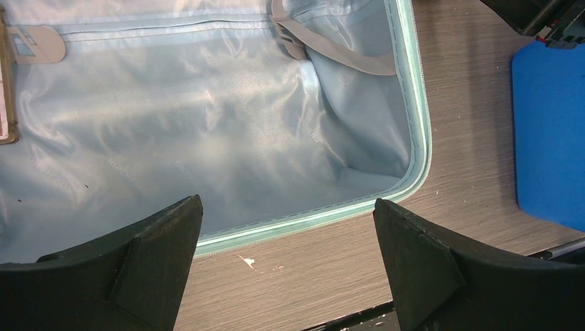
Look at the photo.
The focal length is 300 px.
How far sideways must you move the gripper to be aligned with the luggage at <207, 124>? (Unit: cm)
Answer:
8.8 centimeters left.
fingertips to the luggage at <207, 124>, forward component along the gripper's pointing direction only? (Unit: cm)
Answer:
Approx. 15.9 centimeters.
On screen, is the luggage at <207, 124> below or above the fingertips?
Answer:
Above.
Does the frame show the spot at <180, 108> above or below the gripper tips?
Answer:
Above.
